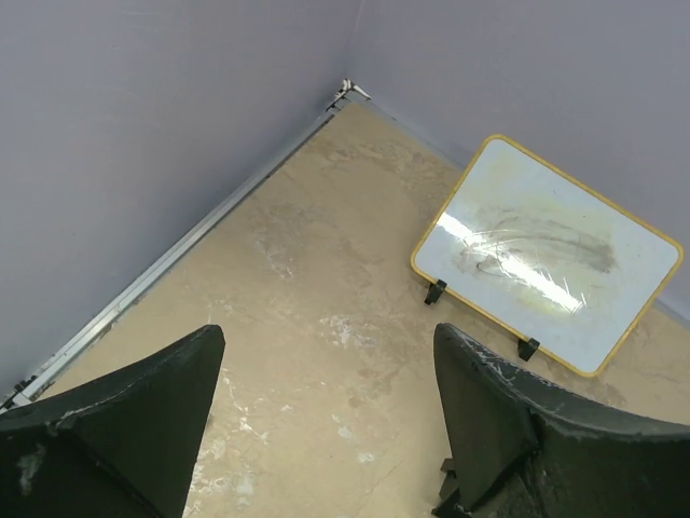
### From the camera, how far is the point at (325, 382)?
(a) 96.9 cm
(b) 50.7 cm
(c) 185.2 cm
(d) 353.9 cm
(b) 50.7 cm

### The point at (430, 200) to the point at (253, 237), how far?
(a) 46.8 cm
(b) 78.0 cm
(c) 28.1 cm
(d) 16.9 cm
(c) 28.1 cm

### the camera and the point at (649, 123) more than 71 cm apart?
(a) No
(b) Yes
(a) No

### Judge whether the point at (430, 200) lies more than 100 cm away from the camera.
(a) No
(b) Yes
(a) No

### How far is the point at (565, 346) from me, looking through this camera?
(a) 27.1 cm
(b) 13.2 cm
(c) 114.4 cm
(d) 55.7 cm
(d) 55.7 cm

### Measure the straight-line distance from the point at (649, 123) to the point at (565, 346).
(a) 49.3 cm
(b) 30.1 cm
(b) 30.1 cm

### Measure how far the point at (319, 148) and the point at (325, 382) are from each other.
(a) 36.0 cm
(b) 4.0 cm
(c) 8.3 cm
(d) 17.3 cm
(a) 36.0 cm

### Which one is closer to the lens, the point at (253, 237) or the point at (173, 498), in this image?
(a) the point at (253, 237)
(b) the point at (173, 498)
(b) the point at (173, 498)

